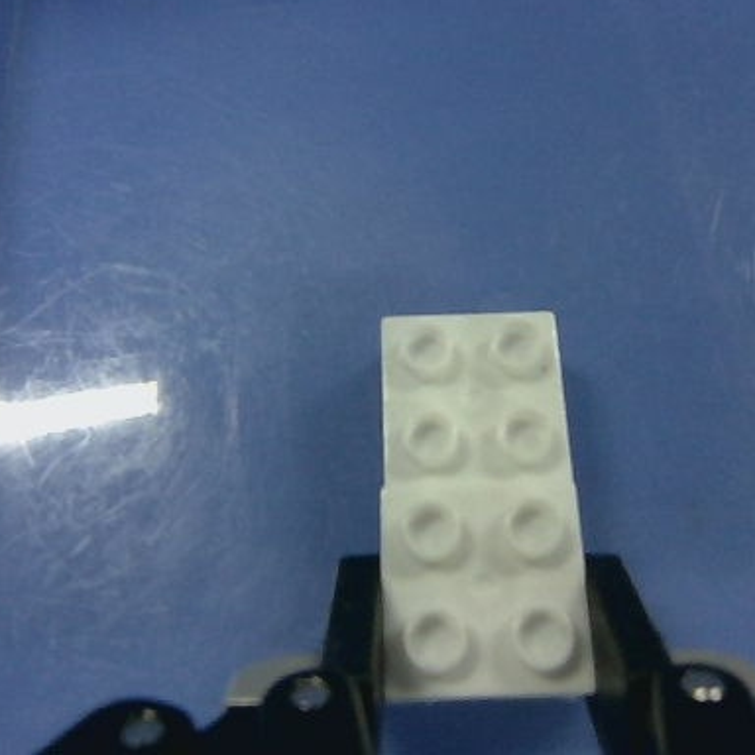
depth to the block @ (484, 608) (millimeters):
140
Gripper-view vertical move to the block @ (484, 608):
up
